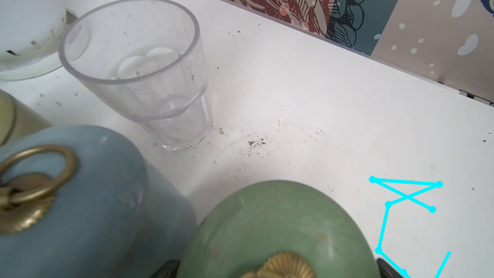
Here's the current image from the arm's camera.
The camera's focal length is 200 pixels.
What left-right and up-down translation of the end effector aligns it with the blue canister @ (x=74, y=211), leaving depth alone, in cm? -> left: 7.6 and up: 3.7
